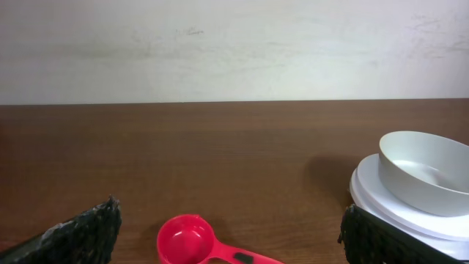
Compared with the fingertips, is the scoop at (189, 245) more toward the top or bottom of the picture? The scoop at (189, 245) is closer to the bottom edge than the fingertips.
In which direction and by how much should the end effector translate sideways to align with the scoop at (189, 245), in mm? It comes to 50mm left.
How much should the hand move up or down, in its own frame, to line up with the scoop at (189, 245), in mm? Shift 156mm down.
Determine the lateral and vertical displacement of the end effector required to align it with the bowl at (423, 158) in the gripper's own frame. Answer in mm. Move the gripper 261mm right and 104mm down.
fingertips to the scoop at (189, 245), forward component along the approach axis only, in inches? 4.3in ahead.
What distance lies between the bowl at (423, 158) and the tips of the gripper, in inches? Around 13.7in to the bowl at (423, 158).
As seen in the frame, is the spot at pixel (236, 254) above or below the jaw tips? In the frame, the spot at pixel (236, 254) is below the jaw tips.
